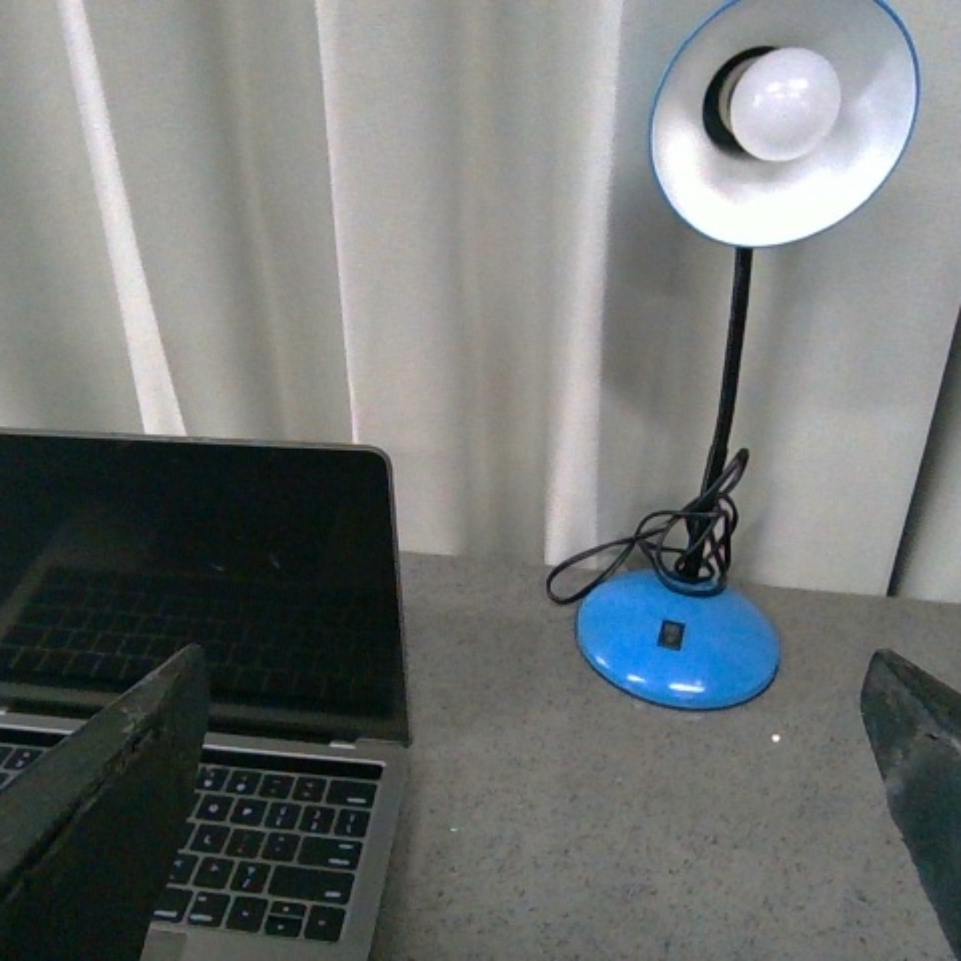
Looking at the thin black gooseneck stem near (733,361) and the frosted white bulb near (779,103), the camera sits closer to the frosted white bulb.
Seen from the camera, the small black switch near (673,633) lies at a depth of 53 cm.
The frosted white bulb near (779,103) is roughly 5 cm across.
